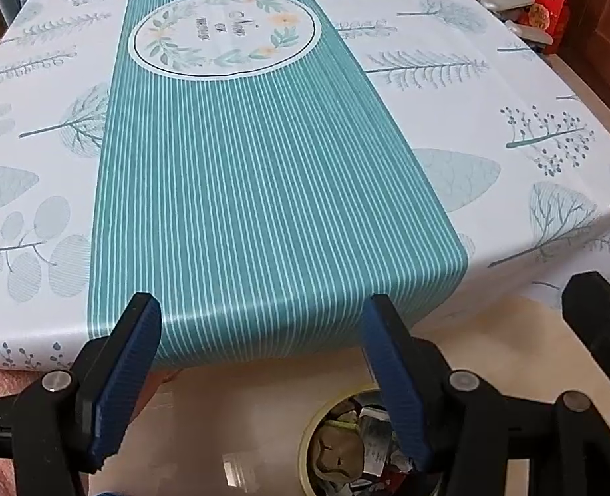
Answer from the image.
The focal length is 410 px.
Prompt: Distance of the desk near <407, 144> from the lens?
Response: 29.9 cm

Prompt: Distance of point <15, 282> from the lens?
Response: 21.8 cm

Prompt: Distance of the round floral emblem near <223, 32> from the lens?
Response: 36.9 cm

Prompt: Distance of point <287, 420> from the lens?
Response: 87.8 cm

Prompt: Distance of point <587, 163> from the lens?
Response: 30.6 cm

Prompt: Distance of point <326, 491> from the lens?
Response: 67.4 cm

